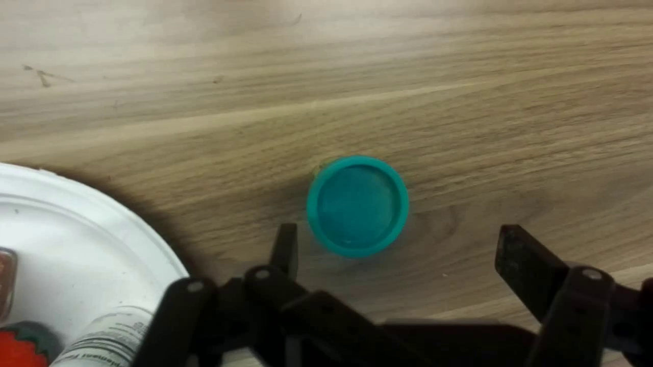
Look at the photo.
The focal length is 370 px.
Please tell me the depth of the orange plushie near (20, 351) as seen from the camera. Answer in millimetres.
196 mm

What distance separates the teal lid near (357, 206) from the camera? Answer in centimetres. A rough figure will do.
19 cm

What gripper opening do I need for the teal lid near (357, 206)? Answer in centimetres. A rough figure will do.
5 cm

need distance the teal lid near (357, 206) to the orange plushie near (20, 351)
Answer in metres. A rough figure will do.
0.19 m

